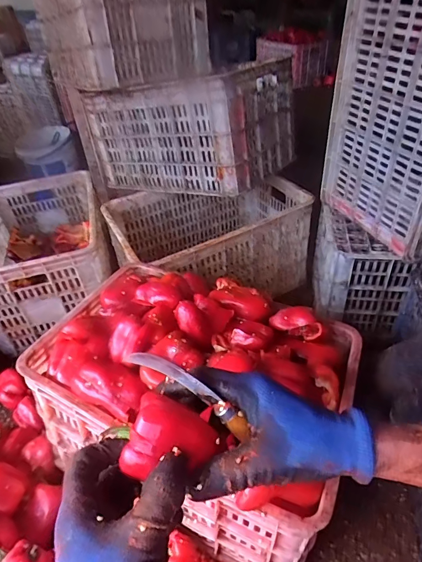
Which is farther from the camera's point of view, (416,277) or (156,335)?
(416,277)

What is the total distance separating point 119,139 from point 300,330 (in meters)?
0.819

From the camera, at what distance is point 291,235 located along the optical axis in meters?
1.109

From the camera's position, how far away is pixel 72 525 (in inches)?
10.30

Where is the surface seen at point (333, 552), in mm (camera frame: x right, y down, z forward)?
(216, 478, 681)

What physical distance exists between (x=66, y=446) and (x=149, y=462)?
51.0cm

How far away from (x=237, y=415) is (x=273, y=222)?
2.493 feet

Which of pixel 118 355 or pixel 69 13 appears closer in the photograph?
pixel 118 355

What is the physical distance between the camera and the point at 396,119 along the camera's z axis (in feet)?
2.355

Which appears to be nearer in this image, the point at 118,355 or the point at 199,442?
the point at 199,442

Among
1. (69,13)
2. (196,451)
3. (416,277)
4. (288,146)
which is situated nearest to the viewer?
(196,451)

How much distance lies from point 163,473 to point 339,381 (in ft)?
1.223

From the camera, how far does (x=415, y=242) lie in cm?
76.6

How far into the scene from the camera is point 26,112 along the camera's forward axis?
6.616 feet

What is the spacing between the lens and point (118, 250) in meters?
1.149

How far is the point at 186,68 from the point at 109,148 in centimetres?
32.4

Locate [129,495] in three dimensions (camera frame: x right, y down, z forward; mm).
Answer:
(-70, 183, 331)

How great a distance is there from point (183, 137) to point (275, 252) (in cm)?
40.5

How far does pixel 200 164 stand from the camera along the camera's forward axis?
1.001 metres

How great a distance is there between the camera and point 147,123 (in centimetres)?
104.2

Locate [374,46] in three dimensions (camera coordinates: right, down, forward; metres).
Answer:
(0.294, -0.420, 0.695)

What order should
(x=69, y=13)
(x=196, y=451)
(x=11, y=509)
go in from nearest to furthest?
(x=196, y=451)
(x=11, y=509)
(x=69, y=13)

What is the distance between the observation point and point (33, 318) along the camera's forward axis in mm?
1043
